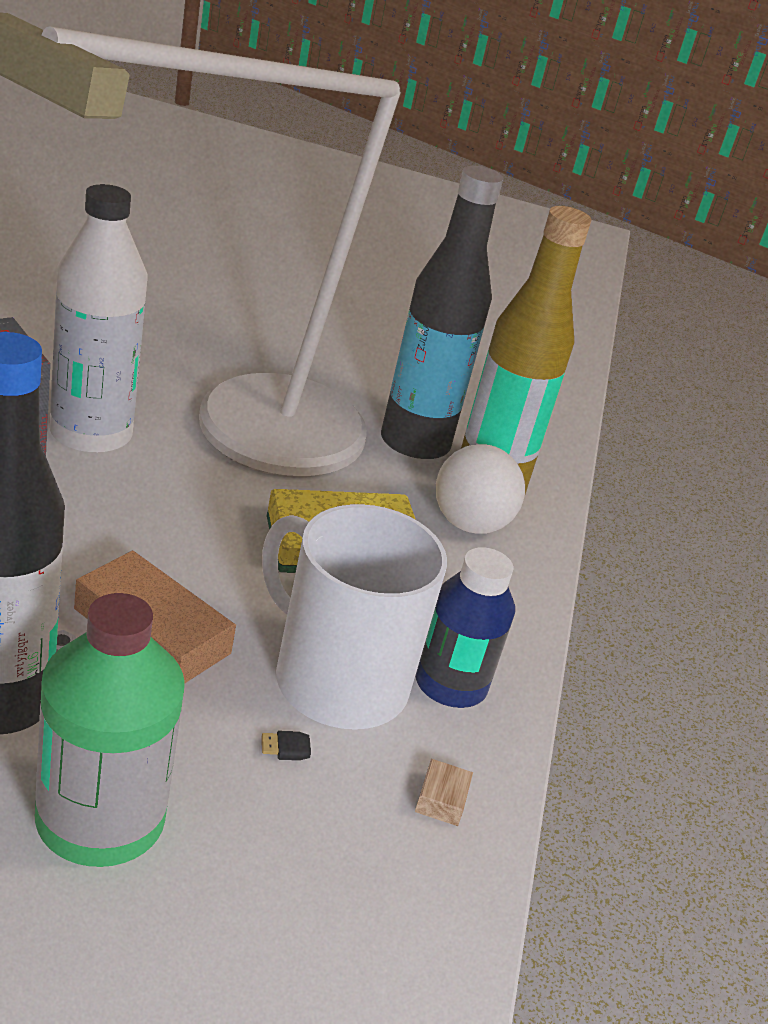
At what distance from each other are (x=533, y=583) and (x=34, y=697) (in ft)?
1.228

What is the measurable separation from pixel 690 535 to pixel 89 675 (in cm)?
194.8

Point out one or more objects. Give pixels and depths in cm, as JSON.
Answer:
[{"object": "box", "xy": [172, 611], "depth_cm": 77.1}]

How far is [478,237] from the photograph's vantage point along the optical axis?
0.920 meters

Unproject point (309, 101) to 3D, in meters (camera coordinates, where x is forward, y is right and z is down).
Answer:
(3.984, -0.237, -1.307)

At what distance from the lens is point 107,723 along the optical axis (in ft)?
1.921

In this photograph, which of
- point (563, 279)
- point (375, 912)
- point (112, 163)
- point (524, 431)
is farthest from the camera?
point (112, 163)

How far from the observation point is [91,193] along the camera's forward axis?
2.760ft

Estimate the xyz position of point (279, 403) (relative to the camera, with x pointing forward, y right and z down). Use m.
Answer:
(1.006, -0.084, -0.087)

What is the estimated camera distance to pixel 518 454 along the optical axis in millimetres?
957

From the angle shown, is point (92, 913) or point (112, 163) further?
point (112, 163)

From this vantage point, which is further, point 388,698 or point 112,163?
point 112,163

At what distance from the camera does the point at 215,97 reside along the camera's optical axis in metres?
3.841

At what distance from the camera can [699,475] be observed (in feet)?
8.472

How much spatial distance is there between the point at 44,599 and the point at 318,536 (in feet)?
0.562

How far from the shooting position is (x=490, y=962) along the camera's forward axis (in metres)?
0.643

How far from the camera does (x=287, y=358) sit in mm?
1104

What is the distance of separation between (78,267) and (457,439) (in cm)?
35.0
